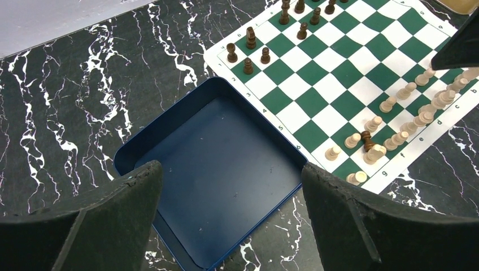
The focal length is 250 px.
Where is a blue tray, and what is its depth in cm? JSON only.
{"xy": [231, 163], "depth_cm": 34.4}
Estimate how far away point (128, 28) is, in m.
0.45
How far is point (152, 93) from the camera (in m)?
0.40
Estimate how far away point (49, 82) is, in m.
0.43
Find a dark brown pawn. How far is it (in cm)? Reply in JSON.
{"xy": [248, 65], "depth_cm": 37.4}
